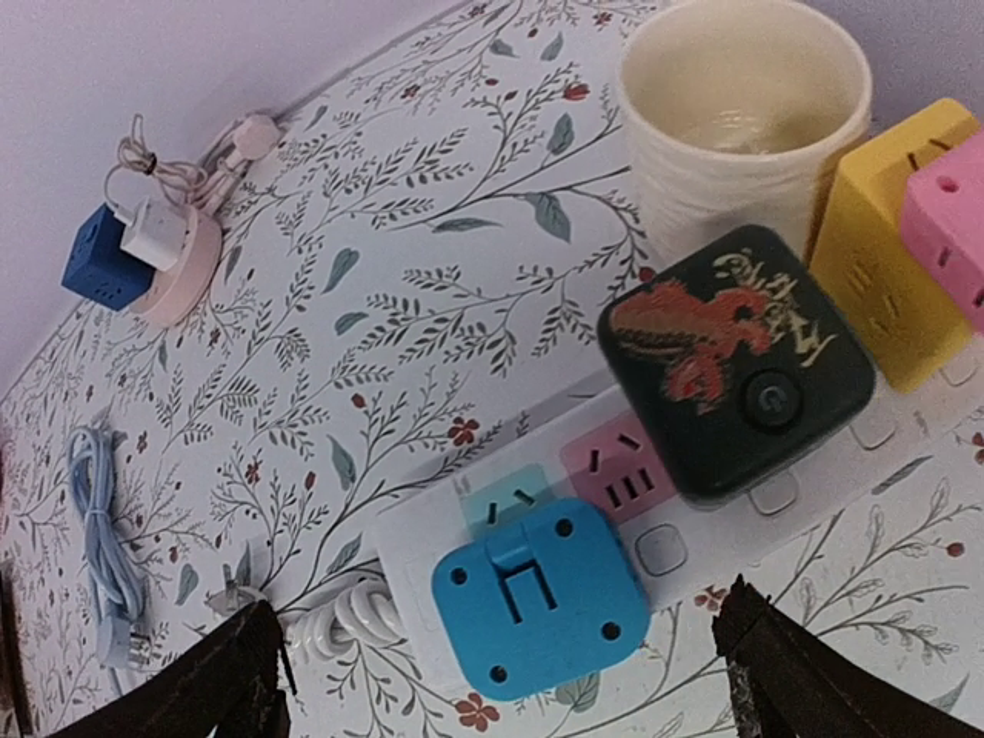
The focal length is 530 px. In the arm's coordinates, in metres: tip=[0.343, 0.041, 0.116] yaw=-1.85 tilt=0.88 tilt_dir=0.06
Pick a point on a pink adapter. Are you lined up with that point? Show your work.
Pink adapter: pixel (941, 226)
Spot straight below the gripper: (578, 604)
Gap right in the image: about 0.107 m
Gap up in the image: about 0.071 m
Image right, in the arm's axes = (cos(yaw), sin(yaw)) = (cos(-1.85), sin(-1.85)) = (-0.276, -0.961)
Image up, in the arm's axes = (-sin(yaw), cos(yaw)) = (0.961, -0.276)
Move = gap right * image right + gap up * image up = 0.107 * (-0.276, -0.961) + 0.071 * (0.961, -0.276) = (0.039, -0.122) m
Goal = tip + move = (0.343, 0.041) + (0.039, -0.122) = (0.382, -0.081) m
Length of the move = sqrt(0.039^2 + (-0.122)^2) = 0.128 m
Lined up (within 0.02 m)? 0.128 >= 0.02, so no
